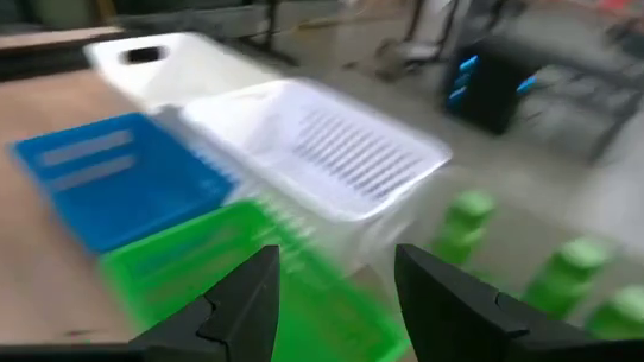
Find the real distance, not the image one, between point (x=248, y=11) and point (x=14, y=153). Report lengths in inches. My estimate is 145 inches.
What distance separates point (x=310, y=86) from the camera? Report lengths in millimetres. Maybe 405 millimetres.
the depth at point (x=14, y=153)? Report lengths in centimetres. Around 29 centimetres.
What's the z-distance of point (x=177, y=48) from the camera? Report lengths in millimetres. 497 millimetres, roughly.
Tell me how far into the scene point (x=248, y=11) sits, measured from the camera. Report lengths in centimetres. That's 359 centimetres.
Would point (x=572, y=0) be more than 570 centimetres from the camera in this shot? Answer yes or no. No.
